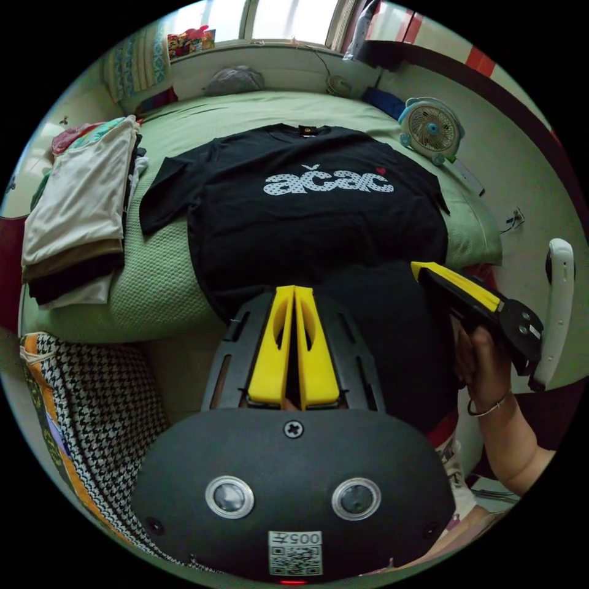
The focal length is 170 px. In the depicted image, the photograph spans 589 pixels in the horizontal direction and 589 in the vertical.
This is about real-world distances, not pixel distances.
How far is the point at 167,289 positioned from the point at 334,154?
415 mm

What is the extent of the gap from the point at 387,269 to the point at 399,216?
119mm

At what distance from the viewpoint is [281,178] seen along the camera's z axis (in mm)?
263

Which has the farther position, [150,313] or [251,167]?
[251,167]

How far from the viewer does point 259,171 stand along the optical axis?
0.256 m

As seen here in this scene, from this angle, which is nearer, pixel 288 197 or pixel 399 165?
pixel 288 197

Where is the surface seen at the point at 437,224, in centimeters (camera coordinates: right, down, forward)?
(30.0, -16.0, 27.9)

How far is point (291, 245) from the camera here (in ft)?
0.733

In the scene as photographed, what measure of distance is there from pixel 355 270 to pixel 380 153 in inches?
14.93

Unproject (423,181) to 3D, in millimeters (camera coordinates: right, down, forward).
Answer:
(330, -308, 319)

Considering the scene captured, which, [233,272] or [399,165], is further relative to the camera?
[399,165]

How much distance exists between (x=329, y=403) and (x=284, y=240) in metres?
0.203

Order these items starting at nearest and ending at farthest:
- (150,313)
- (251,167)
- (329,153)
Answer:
(150,313), (251,167), (329,153)

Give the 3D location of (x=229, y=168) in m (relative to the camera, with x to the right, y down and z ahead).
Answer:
(-0.123, -0.231, 0.240)

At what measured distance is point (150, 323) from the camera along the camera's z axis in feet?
0.660

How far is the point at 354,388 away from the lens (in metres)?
0.064

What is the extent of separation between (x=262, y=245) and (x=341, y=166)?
0.834 feet

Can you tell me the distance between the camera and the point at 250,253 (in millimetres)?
216

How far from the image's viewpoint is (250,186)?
244 mm

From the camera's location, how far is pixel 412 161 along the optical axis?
1.143 ft

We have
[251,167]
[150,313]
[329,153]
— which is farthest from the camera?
[329,153]

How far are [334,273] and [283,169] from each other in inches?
8.75

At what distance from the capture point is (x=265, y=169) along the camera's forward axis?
25.9 centimetres
